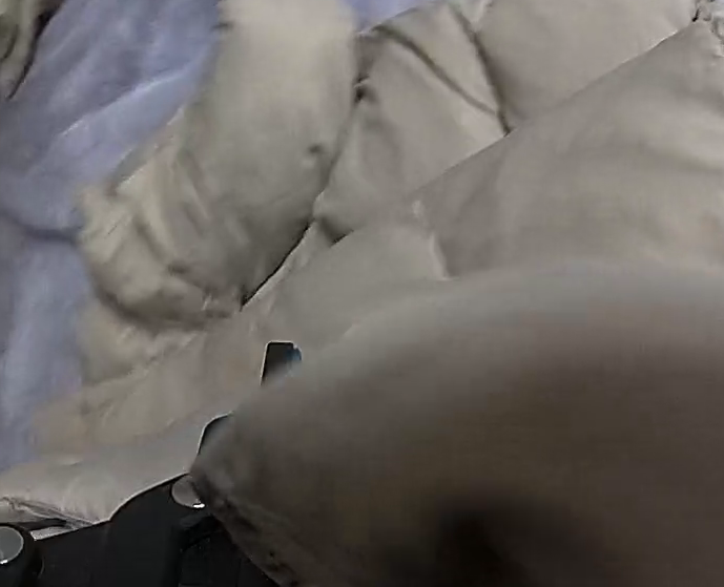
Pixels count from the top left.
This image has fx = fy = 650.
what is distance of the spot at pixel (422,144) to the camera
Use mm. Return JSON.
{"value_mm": 212}
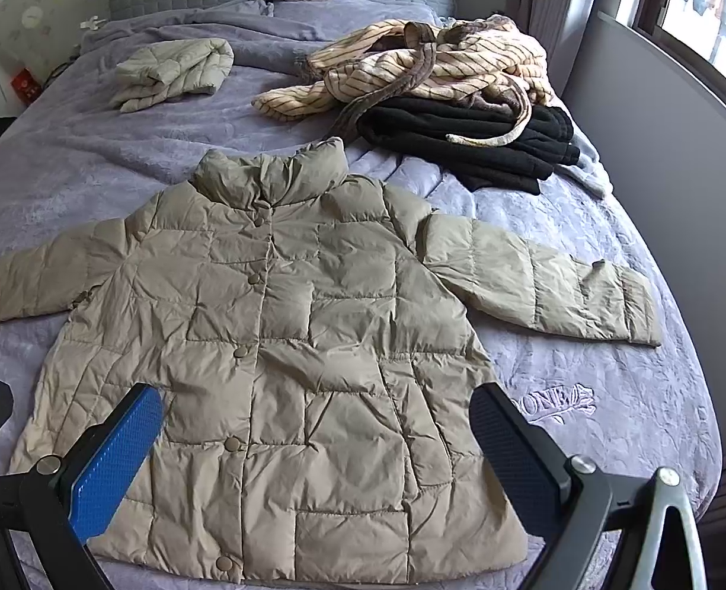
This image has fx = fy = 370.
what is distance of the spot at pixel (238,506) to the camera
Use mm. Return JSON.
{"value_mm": 311}
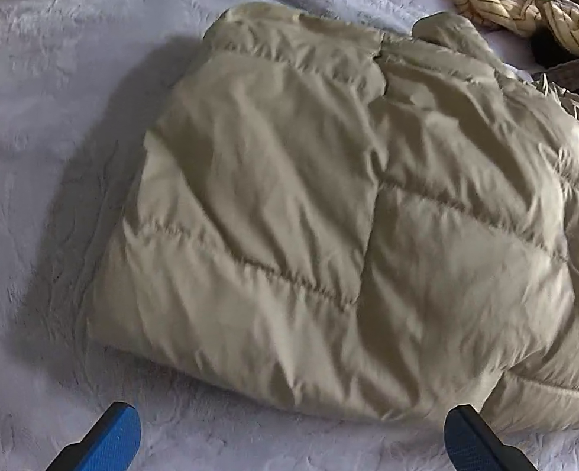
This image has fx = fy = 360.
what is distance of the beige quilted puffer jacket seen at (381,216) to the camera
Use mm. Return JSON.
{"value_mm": 152}
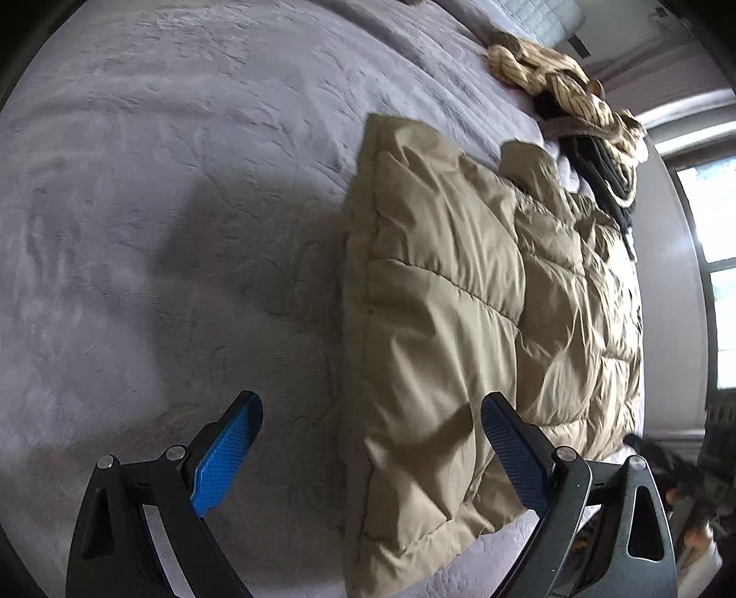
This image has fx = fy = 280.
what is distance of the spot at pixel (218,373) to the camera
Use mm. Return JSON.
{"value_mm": 132}
